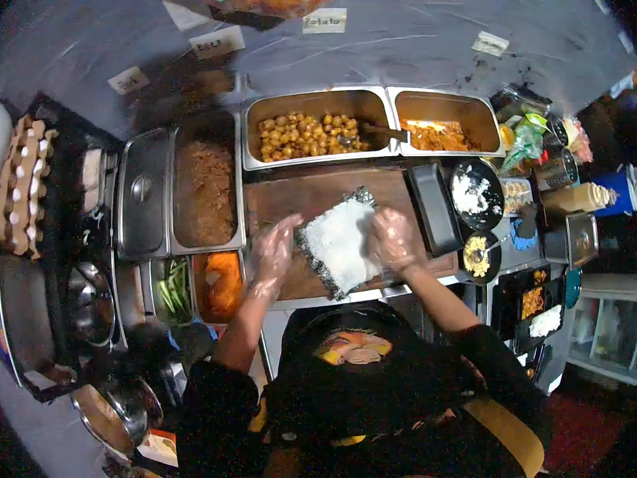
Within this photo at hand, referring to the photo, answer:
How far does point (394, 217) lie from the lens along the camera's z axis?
491mm

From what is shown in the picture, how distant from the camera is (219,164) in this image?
539 mm

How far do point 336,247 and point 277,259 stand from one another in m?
0.174

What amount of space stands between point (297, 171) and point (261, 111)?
17.2 cm

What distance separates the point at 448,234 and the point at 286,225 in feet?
1.300

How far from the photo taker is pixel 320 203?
558mm

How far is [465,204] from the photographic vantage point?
0.578 metres

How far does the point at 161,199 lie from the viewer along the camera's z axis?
0.450 m

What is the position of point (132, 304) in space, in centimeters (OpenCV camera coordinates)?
(-48.3, 17.9, 48.7)

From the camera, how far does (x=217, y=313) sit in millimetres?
553

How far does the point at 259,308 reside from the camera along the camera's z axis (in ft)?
1.347

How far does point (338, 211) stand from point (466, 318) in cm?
36.0

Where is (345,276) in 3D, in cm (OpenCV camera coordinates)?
(6.0, 8.6, 54.9)

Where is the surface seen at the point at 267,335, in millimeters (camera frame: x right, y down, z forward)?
(-249, 489, 1143)

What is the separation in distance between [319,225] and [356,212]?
0.297 feet

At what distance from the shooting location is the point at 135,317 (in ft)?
1.634

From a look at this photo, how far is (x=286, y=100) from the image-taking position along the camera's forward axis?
0.489m
